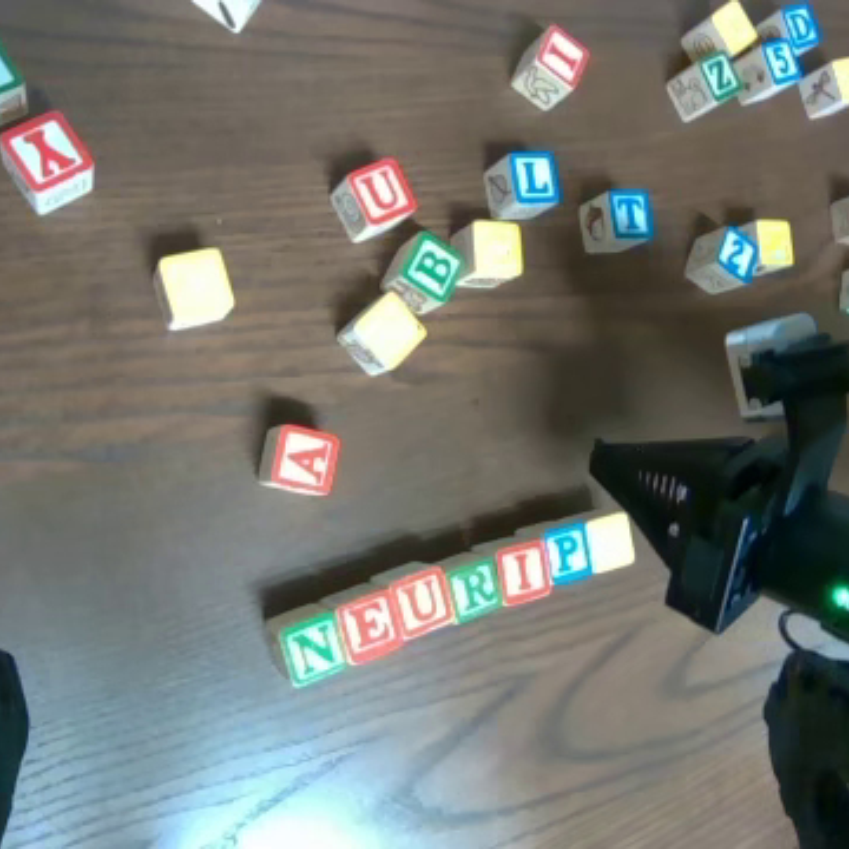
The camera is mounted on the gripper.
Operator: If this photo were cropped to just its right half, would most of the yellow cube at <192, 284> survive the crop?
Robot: no
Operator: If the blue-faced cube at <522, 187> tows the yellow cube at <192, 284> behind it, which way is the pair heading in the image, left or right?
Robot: right
